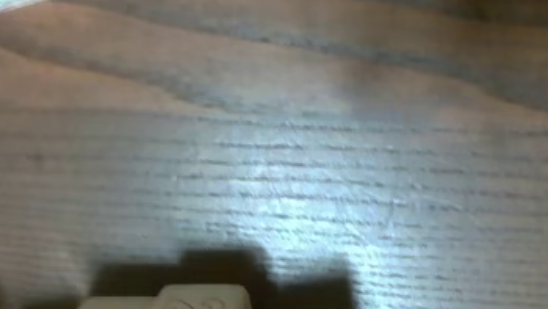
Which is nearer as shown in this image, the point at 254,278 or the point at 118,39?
the point at 118,39

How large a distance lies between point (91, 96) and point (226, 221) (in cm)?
5.4

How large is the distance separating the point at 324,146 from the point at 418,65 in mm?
34

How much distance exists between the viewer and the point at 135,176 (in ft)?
0.53

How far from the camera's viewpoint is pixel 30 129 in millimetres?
163

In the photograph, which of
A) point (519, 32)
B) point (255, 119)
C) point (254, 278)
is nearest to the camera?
point (519, 32)

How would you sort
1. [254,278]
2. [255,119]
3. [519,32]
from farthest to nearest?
[254,278]
[255,119]
[519,32]

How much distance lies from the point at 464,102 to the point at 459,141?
1.1 cm

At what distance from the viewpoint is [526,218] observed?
13.8 cm

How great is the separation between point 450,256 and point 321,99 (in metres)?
0.06

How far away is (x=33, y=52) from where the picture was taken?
152mm

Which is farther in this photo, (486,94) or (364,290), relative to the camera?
(364,290)

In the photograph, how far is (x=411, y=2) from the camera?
124 millimetres

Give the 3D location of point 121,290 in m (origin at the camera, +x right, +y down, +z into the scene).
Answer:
(-0.053, 0.048, 0.181)

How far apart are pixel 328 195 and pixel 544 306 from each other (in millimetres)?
75

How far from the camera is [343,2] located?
0.13 m

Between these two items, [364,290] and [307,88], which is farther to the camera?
[364,290]

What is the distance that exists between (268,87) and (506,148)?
0.07m

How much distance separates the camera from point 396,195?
0.14 metres

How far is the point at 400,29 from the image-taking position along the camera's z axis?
12.7cm

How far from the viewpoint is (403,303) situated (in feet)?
0.52

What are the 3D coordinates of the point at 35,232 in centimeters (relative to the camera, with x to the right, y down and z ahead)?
(-8.0, 2.7, 17.8)

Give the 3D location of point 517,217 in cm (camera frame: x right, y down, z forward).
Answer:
(7.0, 1.8, 13.8)
